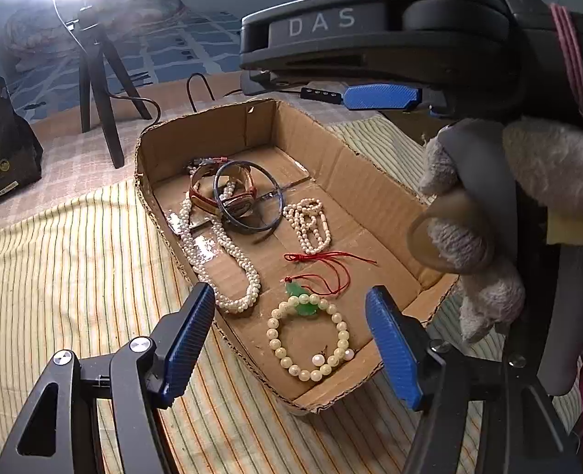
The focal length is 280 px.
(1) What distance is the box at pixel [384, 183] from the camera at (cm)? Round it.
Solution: Depth: 23 cm.
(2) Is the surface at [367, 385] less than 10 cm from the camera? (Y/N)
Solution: N
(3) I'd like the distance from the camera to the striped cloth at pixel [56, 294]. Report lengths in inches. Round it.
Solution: Approximately 7 in.
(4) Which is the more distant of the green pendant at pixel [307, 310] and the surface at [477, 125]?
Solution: The more distant is the green pendant at pixel [307, 310].
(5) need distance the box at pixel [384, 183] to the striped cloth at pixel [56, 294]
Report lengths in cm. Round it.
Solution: I'd say 30 cm.
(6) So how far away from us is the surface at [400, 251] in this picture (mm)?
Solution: Depth: 243 mm.
